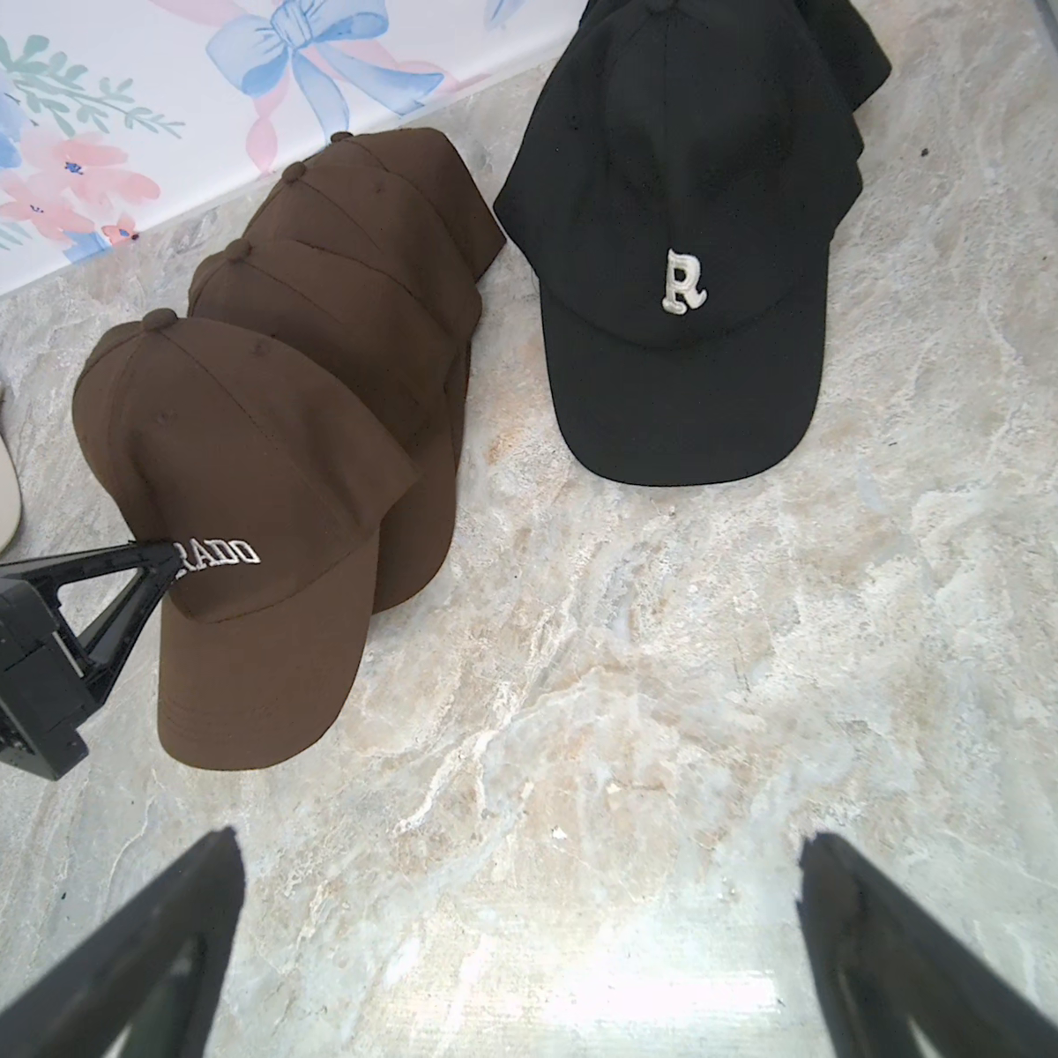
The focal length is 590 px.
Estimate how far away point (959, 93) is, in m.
0.376
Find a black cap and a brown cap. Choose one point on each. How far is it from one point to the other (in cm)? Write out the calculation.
Black cap: pixel (682, 189), depth: about 29.8 cm
Brown cap: pixel (242, 457), depth: about 29.1 cm
Offset across the image: about 25.2 cm
Depth offset = 29.8 - 29.1 = 0.7 cm
Total distance = sqrt(offset across the image^2 + depth offset^2) = sqrt(25.2^2 + 0.7^2) = 25.2 cm
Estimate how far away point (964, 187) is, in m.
0.366
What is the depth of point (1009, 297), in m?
0.347
